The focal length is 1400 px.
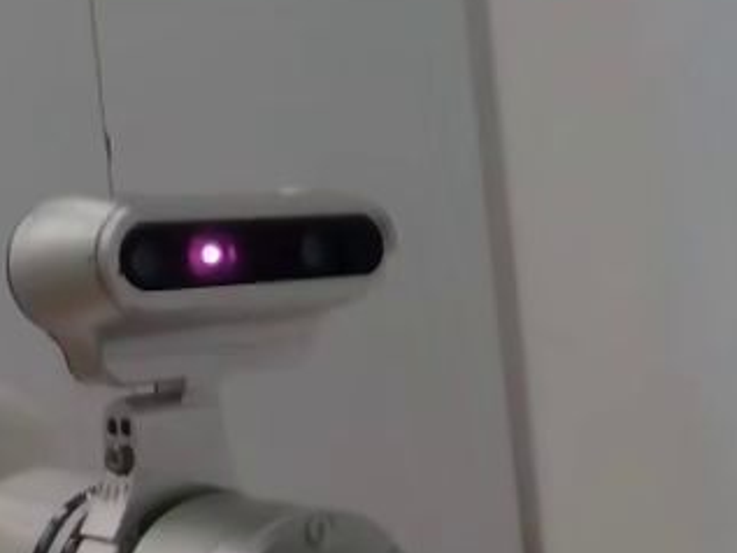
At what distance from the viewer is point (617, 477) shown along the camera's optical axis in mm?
1173

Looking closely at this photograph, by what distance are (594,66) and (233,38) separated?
415 millimetres

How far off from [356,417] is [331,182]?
23.4 cm

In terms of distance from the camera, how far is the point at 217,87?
1374 millimetres

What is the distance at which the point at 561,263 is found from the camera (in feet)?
4.071

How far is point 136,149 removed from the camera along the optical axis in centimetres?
137.1

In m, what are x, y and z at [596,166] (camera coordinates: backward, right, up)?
(-1.129, 0.180, 0.088)

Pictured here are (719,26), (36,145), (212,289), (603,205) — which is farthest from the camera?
(36,145)

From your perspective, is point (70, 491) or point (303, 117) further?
point (303, 117)

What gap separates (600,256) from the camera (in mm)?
1143

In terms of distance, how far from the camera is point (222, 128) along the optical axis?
137.7cm

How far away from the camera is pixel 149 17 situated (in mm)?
1365

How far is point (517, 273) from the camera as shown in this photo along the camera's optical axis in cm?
138.4

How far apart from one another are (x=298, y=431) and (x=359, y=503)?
0.092 metres

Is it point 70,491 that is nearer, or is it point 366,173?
point 70,491

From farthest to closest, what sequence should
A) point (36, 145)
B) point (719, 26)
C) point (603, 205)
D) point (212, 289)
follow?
point (36, 145), point (603, 205), point (719, 26), point (212, 289)

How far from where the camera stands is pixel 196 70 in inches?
53.99

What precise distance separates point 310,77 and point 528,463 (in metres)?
0.434

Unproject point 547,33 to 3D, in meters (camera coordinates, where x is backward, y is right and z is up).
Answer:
(-1.209, 0.153, 0.208)

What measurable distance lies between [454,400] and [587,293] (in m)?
0.261

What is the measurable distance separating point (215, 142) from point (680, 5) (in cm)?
59.1

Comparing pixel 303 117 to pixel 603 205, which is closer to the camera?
pixel 603 205

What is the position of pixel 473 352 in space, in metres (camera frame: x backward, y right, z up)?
(-1.403, 0.103, -0.074)
